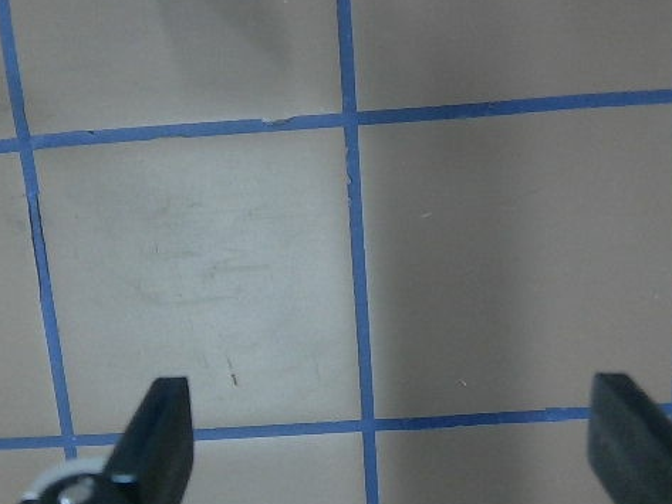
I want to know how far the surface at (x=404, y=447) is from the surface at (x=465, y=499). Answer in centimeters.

I get 6.6 cm.

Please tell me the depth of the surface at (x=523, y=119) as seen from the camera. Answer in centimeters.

I'd estimate 46.8 cm.

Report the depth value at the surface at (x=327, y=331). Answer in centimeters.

It's about 50.6 cm away.

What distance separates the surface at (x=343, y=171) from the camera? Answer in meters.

Looks like 0.479 m.

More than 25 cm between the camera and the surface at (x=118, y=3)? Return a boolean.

true

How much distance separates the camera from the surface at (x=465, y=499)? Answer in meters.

It's about 0.533 m away.

